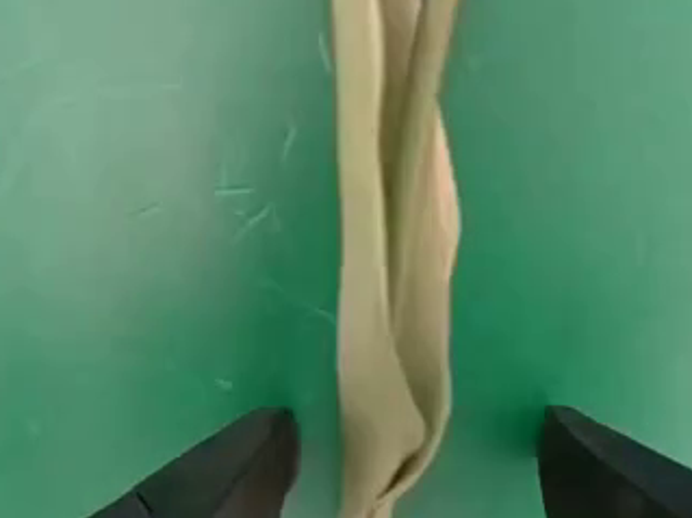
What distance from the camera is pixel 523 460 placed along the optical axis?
0.10m

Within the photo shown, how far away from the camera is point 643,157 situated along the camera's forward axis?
102 millimetres

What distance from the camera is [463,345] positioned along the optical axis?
0.10m

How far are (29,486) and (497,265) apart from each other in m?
0.08

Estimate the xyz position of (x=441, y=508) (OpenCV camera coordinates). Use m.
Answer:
(0.015, 0.038, 0.105)

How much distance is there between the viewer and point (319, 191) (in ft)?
0.32

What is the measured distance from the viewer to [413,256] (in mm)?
96

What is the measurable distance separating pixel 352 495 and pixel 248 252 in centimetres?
3.8

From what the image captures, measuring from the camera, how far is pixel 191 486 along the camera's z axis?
0.07 metres

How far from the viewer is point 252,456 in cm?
8.5

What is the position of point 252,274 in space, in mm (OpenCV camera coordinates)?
(-13, 2, 99)

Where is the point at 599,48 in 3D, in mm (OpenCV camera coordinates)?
(35, -29, 100)

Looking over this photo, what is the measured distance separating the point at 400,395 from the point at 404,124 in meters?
0.04

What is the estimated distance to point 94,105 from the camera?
95mm

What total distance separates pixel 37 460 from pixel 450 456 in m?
0.06

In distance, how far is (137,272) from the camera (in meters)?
0.10

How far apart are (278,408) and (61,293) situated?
0.04 metres
